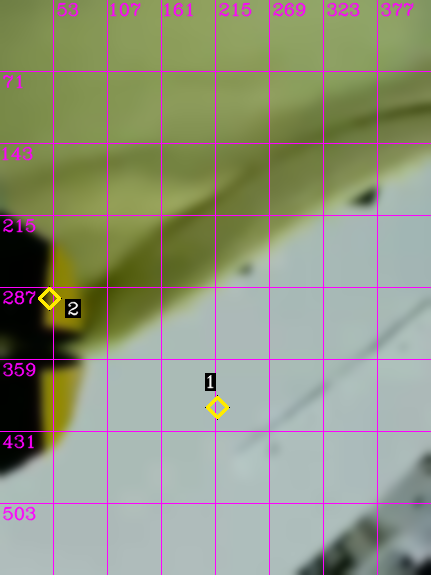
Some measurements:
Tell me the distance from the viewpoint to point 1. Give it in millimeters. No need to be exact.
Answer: 266 millimetres
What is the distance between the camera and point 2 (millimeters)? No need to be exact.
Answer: 89 millimetres
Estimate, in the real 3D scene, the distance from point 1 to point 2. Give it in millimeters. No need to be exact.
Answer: 203 millimetres
